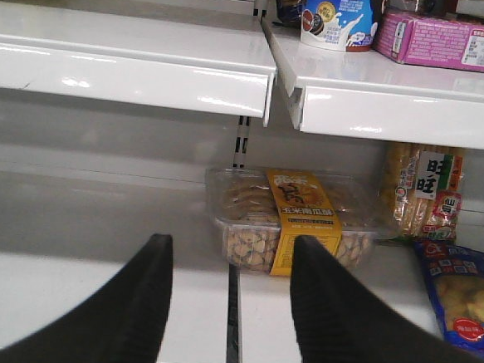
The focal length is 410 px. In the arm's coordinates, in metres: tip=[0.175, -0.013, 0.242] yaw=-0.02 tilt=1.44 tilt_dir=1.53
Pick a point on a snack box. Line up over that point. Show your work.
Snack box: pixel (290, 220)
Going straight down, the gripper lands: below the picture
Error right in the picture ≈ 0.093 m
Error up in the picture ≈ 0.304 m
Picture right, in the arm's axes = (cos(yaw), sin(yaw)) = (cos(-0.02), sin(-0.02)) = (1.000, -0.020)
Picture up, in the arm's axes = (-sin(yaw), cos(yaw)) = (0.020, 1.000)
Move = error right · picture right + error up · picture up = 0.093 · (1.000, -0.020) + 0.304 · (0.020, 1.000) = (0.099, 0.302) m
New position = tip + move = (0.175, -0.013) + (0.099, 0.302) = (0.274, 0.289) m
Distance to move = √(0.099² + 0.302²) = 0.318 m
Lined up before the move (within 0.02 m)? 0.318 ≥ 0.02, so no
